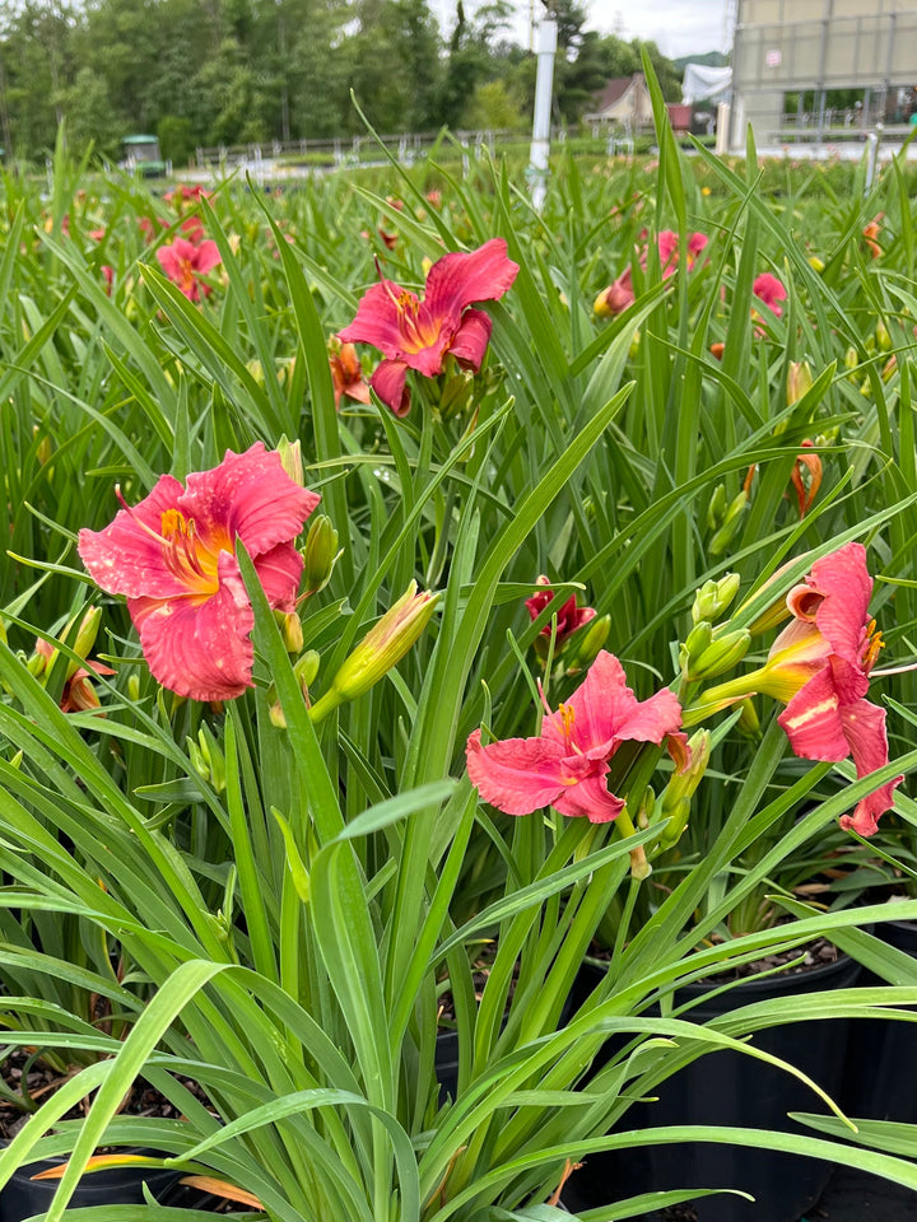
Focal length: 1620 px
Compute the depth of the pink petal located at x=200, y=639 in camera coordinates. (in m) Number only. 0.668
Compute the depth of the daylily bud located at x=380, y=648 in camera coordinates. (in m) Number only. 0.684
Compute the depth of the pink daylily flower located at x=827, y=677 in camera coordinates. (in m) Number only. 0.683
Compute the depth of the spot at x=819, y=705 in camera coordinates. (in m) Number only. 0.683
Compute the depth of the spot at x=592, y=703 in camera coordinates. (in m) Number only. 0.683
Compute the depth of the spot at x=47, y=472 in camera coordinates. (in m) Number only. 0.898
